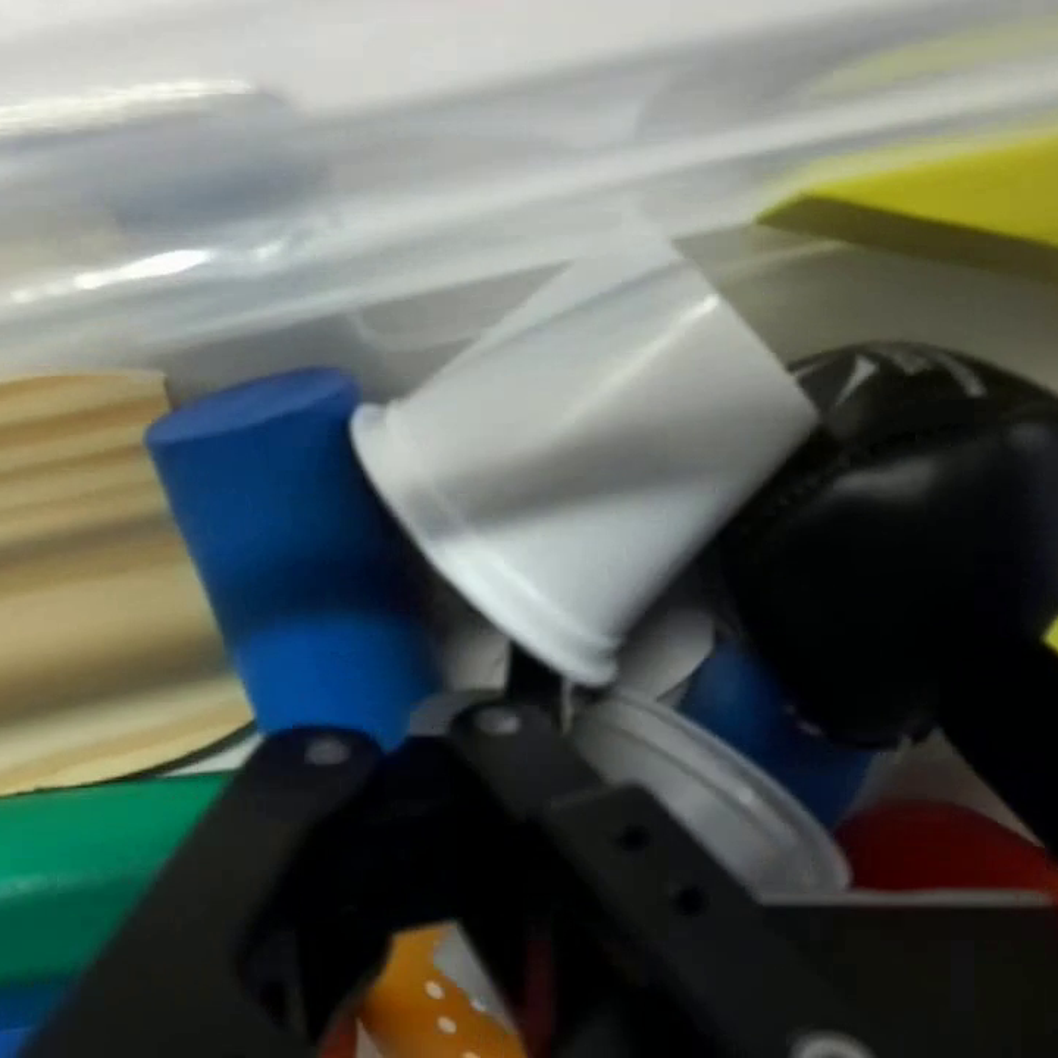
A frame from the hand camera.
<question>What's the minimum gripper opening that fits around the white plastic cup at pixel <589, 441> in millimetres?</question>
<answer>~49 mm</answer>
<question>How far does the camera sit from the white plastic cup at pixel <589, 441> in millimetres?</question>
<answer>~132 mm</answer>
